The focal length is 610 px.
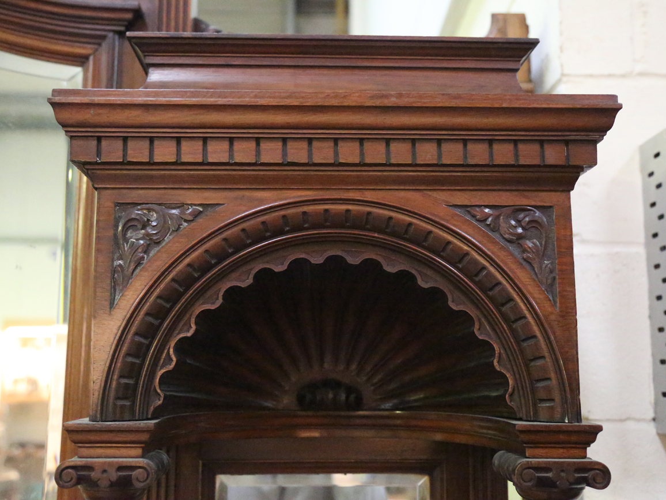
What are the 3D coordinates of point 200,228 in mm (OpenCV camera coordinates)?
(-148, -24, 680)

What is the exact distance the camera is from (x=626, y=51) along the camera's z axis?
96cm

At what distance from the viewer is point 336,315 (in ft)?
3.30

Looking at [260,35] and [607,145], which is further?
[607,145]

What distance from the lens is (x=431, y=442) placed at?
1.01m

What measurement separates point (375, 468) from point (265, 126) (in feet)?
2.04

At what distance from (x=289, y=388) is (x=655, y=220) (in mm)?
620

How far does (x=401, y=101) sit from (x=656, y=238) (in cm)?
49

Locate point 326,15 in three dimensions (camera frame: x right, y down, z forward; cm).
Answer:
(-1, -51, 133)

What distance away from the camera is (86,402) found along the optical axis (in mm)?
1003

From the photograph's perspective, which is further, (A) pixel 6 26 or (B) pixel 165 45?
(A) pixel 6 26

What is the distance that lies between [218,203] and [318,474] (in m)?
0.54

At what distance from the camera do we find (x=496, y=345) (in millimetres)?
685

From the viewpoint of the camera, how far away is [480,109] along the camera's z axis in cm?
67

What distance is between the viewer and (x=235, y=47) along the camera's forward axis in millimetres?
736

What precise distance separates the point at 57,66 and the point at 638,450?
45.0 inches

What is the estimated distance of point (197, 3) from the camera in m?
1.21

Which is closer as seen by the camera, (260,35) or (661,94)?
(260,35)

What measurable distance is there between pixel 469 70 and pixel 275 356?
0.53 meters

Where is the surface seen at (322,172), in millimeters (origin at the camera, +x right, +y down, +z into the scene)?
(-11, -87, 684)

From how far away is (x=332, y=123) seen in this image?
2.20 ft
